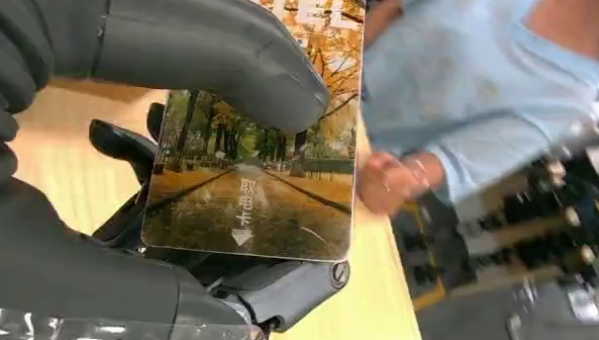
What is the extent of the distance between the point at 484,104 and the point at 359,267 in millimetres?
462

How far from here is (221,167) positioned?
0.385ft

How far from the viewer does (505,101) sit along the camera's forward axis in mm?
784

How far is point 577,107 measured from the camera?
74.9 centimetres

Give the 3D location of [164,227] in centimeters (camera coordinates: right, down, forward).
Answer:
(-3.5, 1.5, 11.3)

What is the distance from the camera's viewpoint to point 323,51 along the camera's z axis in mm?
126

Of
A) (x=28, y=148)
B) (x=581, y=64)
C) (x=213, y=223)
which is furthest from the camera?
(x=581, y=64)

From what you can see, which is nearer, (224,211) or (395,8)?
(224,211)

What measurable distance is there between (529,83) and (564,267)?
4.631 feet

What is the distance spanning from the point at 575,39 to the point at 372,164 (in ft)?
1.526

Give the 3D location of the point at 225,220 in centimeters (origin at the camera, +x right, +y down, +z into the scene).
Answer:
(-1.9, 1.3, 11.3)

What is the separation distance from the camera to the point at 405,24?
0.886 m

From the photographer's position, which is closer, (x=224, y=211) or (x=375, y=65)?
(x=224, y=211)

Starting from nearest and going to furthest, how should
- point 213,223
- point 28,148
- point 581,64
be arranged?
point 213,223, point 28,148, point 581,64

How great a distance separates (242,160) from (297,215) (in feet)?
0.068

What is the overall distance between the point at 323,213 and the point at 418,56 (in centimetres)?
81.5

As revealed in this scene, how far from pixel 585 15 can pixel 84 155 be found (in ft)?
2.640

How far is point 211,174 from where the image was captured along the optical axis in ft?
0.383

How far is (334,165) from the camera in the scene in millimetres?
118

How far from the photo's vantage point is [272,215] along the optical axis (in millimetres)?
114

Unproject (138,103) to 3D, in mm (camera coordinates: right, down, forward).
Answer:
(-124, -51, 343)

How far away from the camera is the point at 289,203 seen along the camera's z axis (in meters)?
0.115

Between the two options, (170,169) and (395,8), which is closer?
(170,169)
